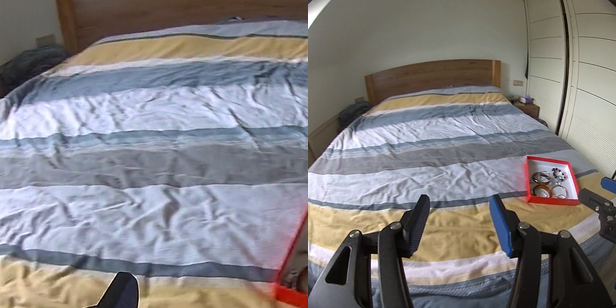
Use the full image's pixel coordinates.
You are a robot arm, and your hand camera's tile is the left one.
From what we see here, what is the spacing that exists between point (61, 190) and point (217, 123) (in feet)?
1.368

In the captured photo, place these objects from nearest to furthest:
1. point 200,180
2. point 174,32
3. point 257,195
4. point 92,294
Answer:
point 92,294, point 257,195, point 200,180, point 174,32

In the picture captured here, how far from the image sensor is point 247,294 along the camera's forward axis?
1.186 feet

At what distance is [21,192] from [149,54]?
1.070 meters

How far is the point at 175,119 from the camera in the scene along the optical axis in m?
0.881

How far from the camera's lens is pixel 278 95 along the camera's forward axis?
935mm

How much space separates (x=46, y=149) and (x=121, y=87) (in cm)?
46.9

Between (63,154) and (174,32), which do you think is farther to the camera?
(174,32)

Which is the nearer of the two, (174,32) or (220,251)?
(220,251)

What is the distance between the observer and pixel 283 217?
0.463m

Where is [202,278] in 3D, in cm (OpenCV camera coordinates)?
(6.1, 16.5, 39.9)

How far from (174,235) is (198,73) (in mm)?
864

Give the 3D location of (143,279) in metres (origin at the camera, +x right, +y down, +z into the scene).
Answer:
(-0.019, 0.172, 0.422)

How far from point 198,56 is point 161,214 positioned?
1.096 m

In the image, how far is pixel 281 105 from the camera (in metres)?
0.851

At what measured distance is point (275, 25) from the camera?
1512 millimetres

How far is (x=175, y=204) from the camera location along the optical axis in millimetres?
548

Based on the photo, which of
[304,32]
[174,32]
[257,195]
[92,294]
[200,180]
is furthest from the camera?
[174,32]

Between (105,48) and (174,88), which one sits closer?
(174,88)

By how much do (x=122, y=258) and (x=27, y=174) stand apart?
0.412 meters

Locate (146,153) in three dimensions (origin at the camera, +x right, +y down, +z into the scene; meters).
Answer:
(-0.017, -0.003, 0.729)

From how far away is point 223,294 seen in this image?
14.59 inches

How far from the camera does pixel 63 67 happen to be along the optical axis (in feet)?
5.599
